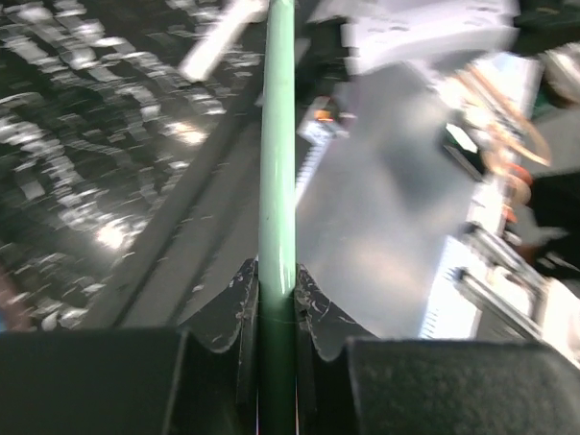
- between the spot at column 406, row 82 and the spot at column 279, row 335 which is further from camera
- the spot at column 406, row 82
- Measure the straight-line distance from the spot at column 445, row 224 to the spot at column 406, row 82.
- 30.4 centimetres
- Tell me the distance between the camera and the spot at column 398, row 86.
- 76.4 centimetres
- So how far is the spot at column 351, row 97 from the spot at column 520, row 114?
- 54.5 centimetres
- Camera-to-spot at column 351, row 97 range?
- 69.6 centimetres
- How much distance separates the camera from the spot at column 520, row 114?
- 95.8 centimetres
